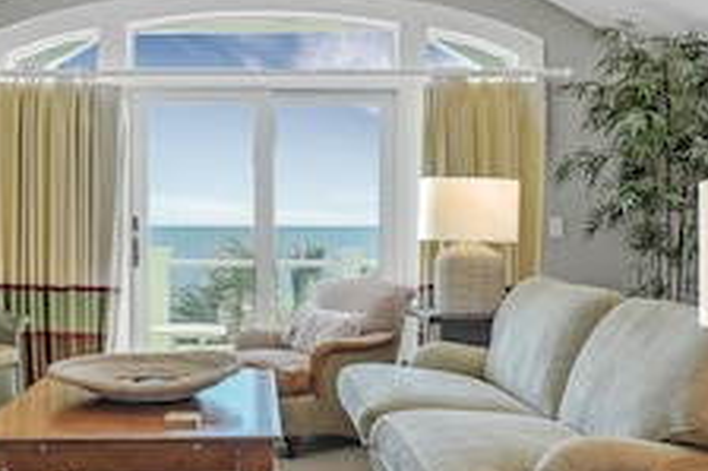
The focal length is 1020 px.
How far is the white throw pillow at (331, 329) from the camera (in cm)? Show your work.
Edges: (290, 326), (359, 335)
Physical size ≈ 35.2 cm
Size in the image = √((359 - 290)² + (335 - 326)²) = 70 px
Depth = focal length · physical size / size in the image = 1020 · 35.2 / 70 = 512.9 cm
